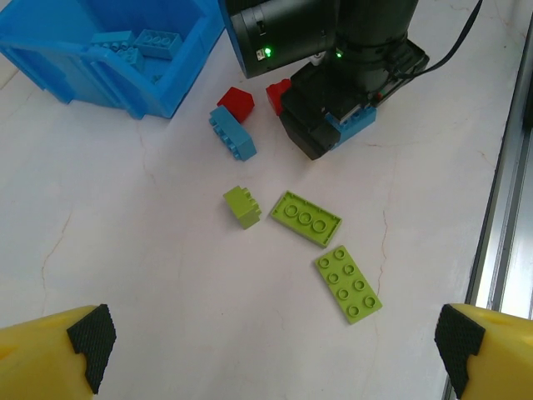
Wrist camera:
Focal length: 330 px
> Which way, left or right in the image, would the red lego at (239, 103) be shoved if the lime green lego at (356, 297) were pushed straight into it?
Left.
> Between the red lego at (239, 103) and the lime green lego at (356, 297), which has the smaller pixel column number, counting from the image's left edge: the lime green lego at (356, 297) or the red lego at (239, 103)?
The red lego.
